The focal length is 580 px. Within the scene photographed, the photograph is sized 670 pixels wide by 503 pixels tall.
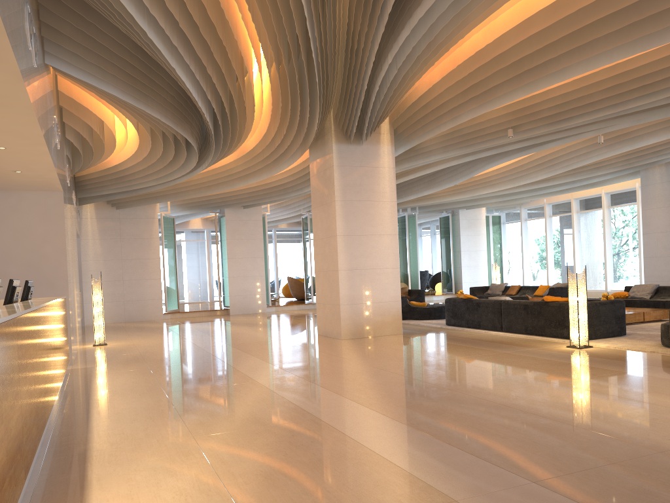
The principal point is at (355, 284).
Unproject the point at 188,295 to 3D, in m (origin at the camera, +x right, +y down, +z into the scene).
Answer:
(-7.49, 0.48, 26.12)

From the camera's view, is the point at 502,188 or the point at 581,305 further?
the point at 502,188

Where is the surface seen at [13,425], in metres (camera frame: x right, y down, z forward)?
(-1.61, 0.66, 2.73)

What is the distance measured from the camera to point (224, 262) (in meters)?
19.6

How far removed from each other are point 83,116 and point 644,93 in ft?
28.3

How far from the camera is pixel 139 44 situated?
6673 mm

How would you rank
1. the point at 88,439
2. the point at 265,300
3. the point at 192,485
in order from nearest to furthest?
the point at 192,485 < the point at 88,439 < the point at 265,300

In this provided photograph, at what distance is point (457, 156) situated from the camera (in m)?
12.8

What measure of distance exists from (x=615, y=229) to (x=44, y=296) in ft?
56.4

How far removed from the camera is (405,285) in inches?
894

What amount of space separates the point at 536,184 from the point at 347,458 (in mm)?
15252

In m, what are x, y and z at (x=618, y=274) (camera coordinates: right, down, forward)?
(8.76, -0.36, 19.29)

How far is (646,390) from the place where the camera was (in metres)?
5.28

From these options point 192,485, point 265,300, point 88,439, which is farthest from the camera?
point 265,300

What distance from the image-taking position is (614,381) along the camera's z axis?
5.72 metres

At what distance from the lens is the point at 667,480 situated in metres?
3.09

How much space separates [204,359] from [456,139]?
6442 mm

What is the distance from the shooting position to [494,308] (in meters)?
10.5

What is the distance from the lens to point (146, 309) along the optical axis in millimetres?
18406

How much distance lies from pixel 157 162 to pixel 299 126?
13.5ft

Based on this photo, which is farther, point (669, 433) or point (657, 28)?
point (657, 28)

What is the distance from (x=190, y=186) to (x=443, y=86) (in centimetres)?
919

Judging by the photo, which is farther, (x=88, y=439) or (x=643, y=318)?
(x=643, y=318)
